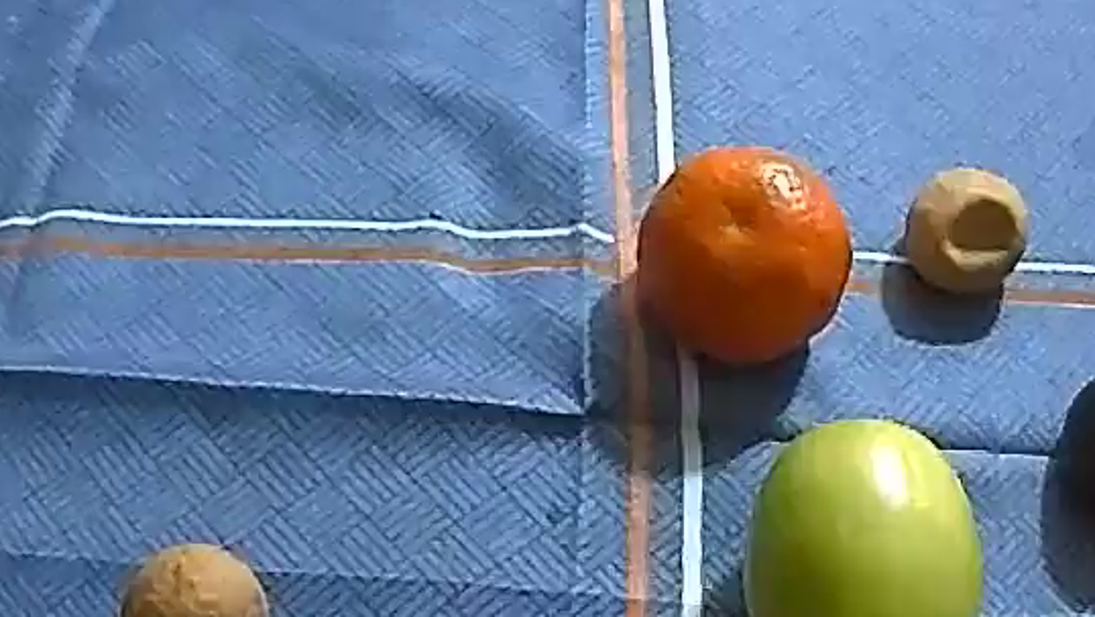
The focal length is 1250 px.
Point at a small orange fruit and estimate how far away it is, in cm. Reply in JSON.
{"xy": [750, 253], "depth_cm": 20.5}
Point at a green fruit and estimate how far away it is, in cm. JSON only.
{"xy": [861, 556], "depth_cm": 17.4}
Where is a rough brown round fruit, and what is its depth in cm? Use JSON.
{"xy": [196, 611], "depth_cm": 19.2}
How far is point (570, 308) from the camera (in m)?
0.234
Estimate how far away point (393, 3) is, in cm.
27.5
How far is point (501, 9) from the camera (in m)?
0.271
